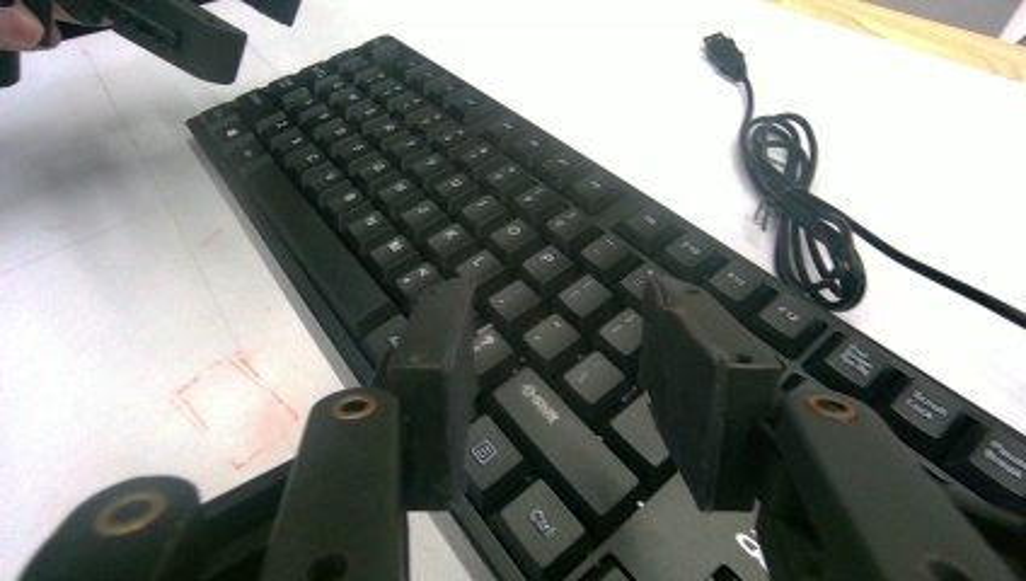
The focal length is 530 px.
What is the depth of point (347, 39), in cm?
35.1
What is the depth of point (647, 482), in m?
0.14
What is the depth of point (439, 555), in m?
0.14
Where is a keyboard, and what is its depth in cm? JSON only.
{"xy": [405, 187], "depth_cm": 21.6}
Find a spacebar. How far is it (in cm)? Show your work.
Position in the image: (361, 306)
Edges: (298, 261), (333, 234)
Size in pixels = sqrt((333 - 298)^2 + (261 - 234)^2) = 44 px
Physical size: about 1.6 cm
Distance = focal length * physical size / size in pixels = 530 * 1.6 / 44 = 19.3 cm
